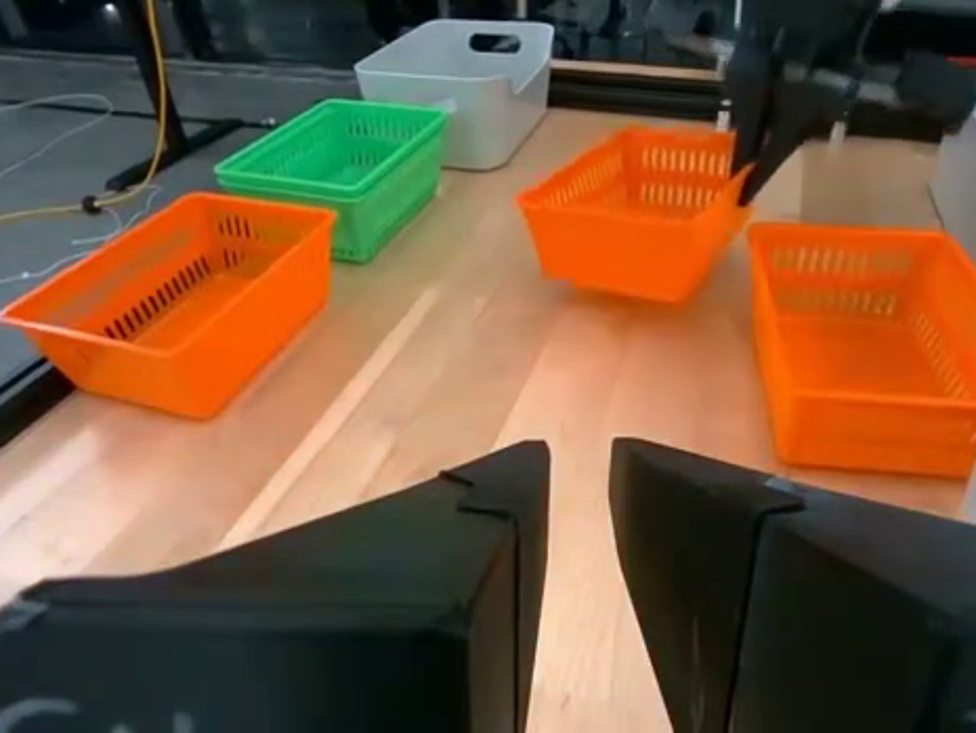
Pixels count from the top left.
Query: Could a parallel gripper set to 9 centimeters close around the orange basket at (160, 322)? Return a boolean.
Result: false
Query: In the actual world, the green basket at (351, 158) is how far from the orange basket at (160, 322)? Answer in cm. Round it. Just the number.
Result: 23
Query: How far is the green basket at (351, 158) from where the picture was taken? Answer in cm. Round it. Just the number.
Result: 59
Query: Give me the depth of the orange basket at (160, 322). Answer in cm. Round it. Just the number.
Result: 44
